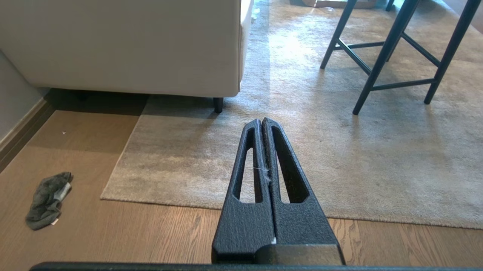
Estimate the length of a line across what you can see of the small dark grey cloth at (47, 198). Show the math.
True size ≈ 8.1 cm
Edge pixels: (34, 194), (58, 203)
Size in pixels = √((58 − 34)² + (203 − 194)²) = 26 px
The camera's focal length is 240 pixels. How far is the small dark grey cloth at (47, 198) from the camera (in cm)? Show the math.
Depth = focal length × true size / size in pixels = 240 × 8.1 / 26 = 74.8 cm
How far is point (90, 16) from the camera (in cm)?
73.2
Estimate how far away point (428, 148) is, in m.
0.979
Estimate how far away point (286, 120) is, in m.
1.058
